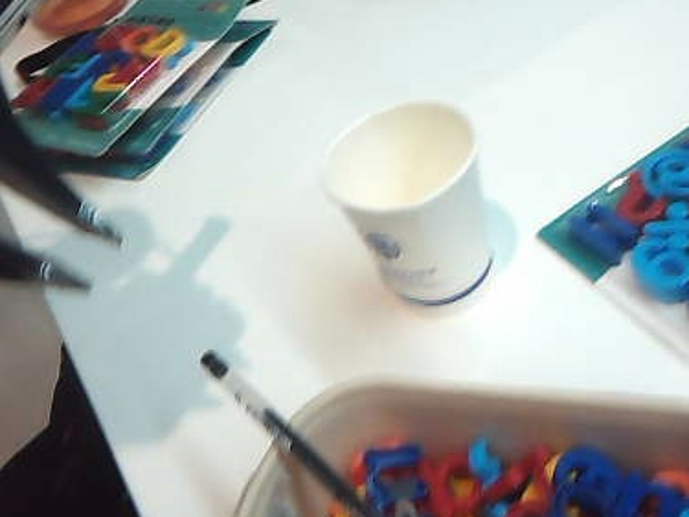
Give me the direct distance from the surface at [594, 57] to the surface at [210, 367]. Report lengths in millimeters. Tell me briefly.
Roughly 313 mm.
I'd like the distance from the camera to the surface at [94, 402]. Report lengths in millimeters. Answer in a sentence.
I'd estimate 456 mm.
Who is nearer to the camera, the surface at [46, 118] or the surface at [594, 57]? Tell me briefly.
the surface at [594, 57]
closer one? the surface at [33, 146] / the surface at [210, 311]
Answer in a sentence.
The surface at [33, 146] sits closer.
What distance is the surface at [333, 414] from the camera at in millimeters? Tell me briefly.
Somewhere near 340 mm.
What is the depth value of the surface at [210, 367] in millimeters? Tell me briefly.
350 mm from the camera.
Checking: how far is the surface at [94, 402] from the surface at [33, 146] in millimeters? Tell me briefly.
Best guess: 179 mm.
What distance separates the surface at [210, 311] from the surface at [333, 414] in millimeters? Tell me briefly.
Around 152 mm, point to point.
